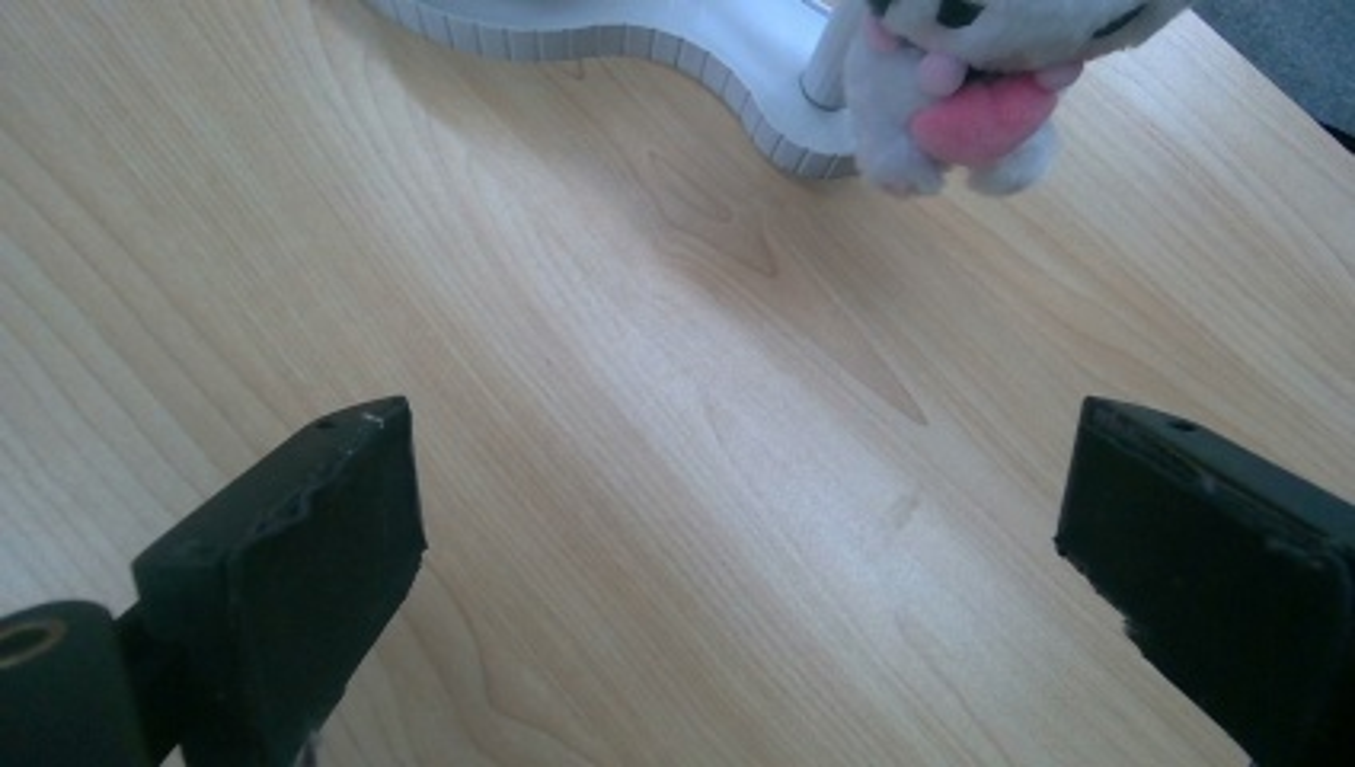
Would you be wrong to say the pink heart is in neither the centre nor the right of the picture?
Yes.
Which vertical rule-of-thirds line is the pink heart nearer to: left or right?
Right.
